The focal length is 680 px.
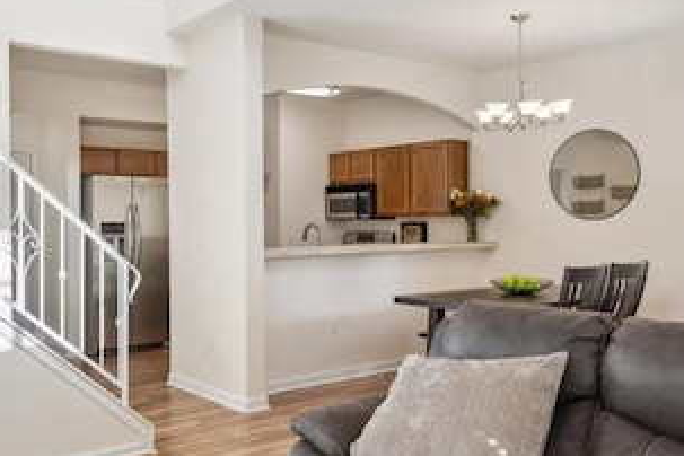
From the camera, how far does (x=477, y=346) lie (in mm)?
2469

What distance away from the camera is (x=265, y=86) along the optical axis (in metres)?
5.02

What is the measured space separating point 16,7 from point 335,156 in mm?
4380

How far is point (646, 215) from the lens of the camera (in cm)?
571

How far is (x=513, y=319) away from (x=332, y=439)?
760 millimetres

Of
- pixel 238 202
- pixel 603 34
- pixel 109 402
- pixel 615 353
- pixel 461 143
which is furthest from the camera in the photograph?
pixel 461 143

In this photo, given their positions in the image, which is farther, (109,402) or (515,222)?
(515,222)

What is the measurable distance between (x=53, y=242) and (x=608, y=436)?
16.3 ft

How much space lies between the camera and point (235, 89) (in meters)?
4.46

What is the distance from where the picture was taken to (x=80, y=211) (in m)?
5.84

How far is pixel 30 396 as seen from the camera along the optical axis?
10.4 feet

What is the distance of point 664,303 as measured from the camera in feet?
18.6

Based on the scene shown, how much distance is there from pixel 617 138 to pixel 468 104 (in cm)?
132

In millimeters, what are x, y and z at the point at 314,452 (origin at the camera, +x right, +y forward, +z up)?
(-102, 2287, -760)

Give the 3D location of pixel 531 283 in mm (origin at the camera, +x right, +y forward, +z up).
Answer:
(1189, 4576, -360)

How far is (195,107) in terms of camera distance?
189 inches

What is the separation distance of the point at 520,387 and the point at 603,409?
0.29m

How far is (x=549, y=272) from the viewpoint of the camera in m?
6.23

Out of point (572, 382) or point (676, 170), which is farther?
point (676, 170)

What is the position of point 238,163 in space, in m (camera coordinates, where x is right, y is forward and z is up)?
(-0.71, 4.48, 0.43)

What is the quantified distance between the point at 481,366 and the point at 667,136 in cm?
408

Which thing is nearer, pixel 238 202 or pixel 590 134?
pixel 238 202

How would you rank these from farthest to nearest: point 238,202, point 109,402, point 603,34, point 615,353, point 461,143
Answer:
point 461,143
point 603,34
point 238,202
point 109,402
point 615,353
